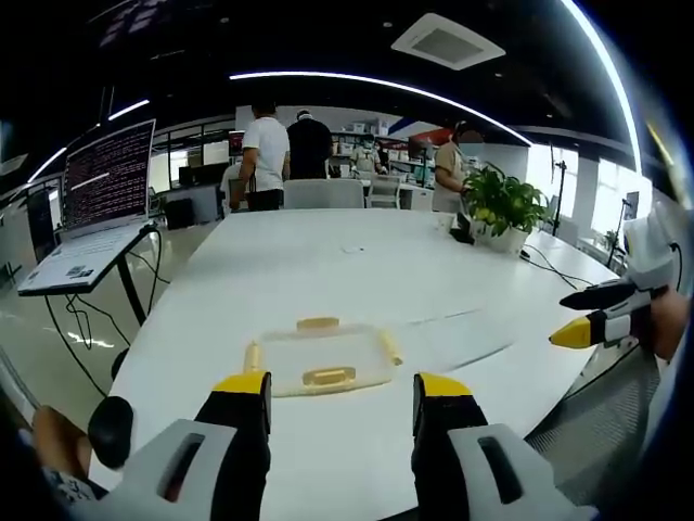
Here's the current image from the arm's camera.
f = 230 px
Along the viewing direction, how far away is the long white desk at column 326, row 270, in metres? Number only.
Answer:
0.527
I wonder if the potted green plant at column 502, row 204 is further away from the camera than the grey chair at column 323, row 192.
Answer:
no
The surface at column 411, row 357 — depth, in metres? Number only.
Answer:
0.297
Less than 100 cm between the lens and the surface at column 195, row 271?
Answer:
yes
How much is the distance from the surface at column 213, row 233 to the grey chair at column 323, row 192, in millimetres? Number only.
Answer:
646
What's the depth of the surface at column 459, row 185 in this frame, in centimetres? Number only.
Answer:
140.4
